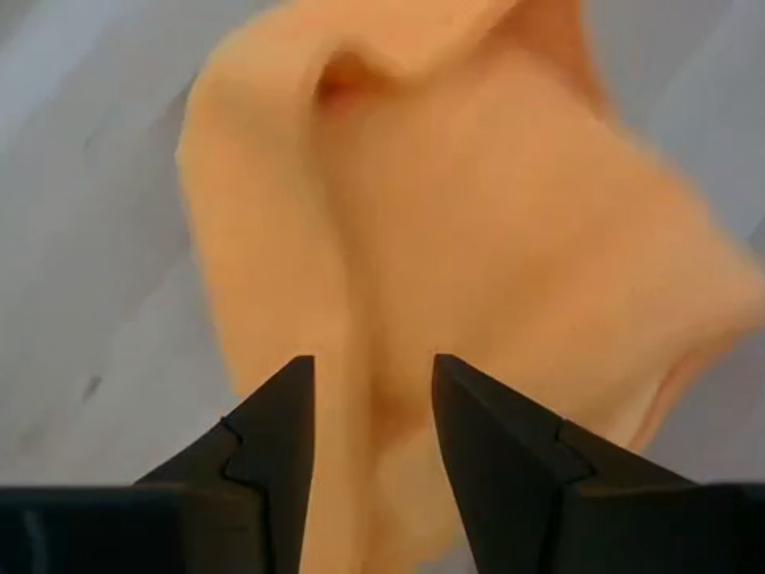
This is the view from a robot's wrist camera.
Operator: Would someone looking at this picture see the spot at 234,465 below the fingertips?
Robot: yes
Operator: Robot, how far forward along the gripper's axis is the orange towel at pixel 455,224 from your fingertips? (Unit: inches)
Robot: 1.6
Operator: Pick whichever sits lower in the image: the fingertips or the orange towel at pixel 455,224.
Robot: the fingertips
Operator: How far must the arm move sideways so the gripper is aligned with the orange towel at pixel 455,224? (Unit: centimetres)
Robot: right by 2.4
